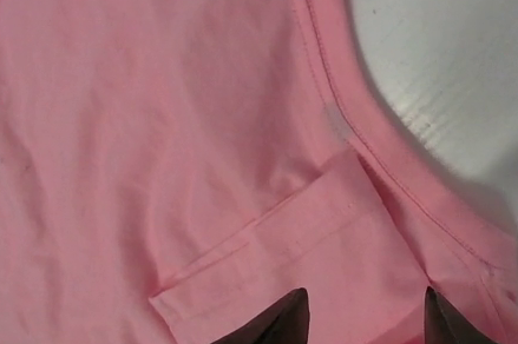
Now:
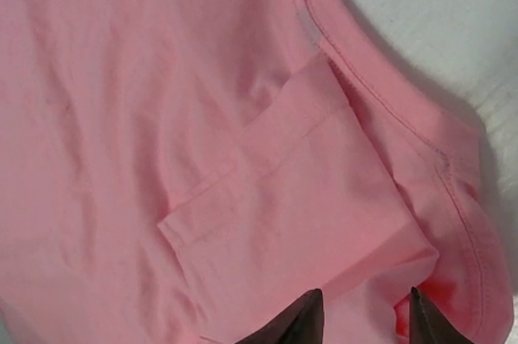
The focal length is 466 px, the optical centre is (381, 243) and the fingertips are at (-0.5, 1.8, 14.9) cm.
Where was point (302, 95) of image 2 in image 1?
[334, 193]
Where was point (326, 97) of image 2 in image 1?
[360, 196]
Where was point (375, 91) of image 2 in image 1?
[411, 192]
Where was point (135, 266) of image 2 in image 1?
[117, 338]
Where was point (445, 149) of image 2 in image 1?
[489, 259]
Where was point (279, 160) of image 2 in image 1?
[302, 251]
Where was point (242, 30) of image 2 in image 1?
[262, 119]
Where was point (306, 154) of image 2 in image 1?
[335, 249]
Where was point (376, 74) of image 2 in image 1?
[412, 176]
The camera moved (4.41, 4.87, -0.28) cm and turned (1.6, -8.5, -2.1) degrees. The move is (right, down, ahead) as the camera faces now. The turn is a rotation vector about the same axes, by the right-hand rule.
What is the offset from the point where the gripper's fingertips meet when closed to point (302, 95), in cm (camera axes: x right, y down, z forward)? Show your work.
Match in image 1: (334, 193)
Lens distortion: small
With the camera's turn undone = (334, 193) rotated by (-1.6, 8.5, 2.1) degrees = (405, 206)
Parallax in y = 206 - 95 = 111 px
Pixels from centre = 206 - 243 = -37 px
Depth = (focal length * move down - pixels from centre * move ahead) / parallax = (466 * 4.87 - (-37) * (-0.28)) / 111 = (2269.42 - 10.36) / 111 = 2259.06 / 111 = 20.4 cm
Right of the camera = (x - centre x) * depth / focal length = (302 - 381) * 20.4 / 466 = -3.5 cm
Down from the camera = (y - centre y) * depth / focal length = (95 - 243) * 20.4 / 466 = -6.5 cm
From the fingertips = (right, down, depth) - fingertips = (-3.5, -6.5, 20.4) - (-0.5, 1.8, 14.9) = (-3.0, -8.3, 5.5) cm
Between the fingers? no
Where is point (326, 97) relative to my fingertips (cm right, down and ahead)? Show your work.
Match in image 1: (360, 196)
Lens distortion: small
With the camera's turn undone = (360, 196) rotated by (-1.6, 8.5, 2.1) degrees = (431, 209)
Parallax in y = 209 - 97 = 112 px
Pixels from centre = 209 - 243 = -34 px
Depth = (focal length * move down - pixels from centre * move ahead) / parallax = (466 * 4.87 - (-34) * (-0.28)) / 112 = (2269.42 - 9.52) / 112 = 2259.9 / 112 = 20.2 cm
Right of the camera = (x - centre x) * depth / focal length = (326 - 381) * 20.2 / 466 = -2.4 cm
Down from the camera = (y - centre y) * depth / focal length = (97 - 243) * 20.2 / 466 = -6.3 cm
From the fingertips = (right, down, depth) - fingertips = (-2.4, -6.3, 20.2) - (-0.5, 1.8, 14.9) = (-1.9, -8.1, 5.3) cm
Between the fingers? no
